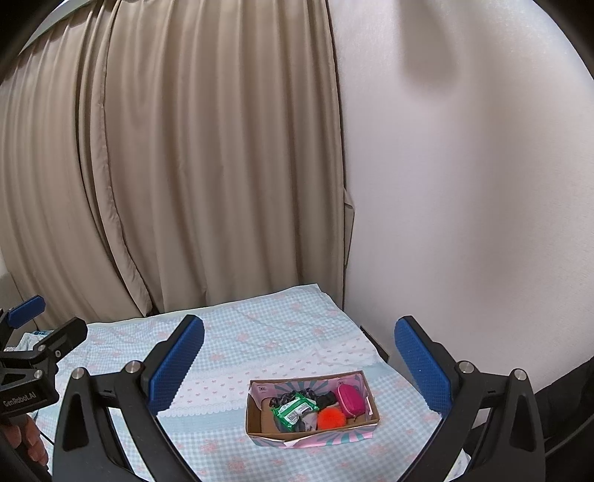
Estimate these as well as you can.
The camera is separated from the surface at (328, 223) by 111.5 centimetres.
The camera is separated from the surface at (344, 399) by 50.0 centimetres.
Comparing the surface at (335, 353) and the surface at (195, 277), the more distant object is the surface at (195, 277).
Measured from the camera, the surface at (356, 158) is 88.6 centimetres away.
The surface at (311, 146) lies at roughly 94.1 centimetres from the camera.
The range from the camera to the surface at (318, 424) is 44.3 centimetres.
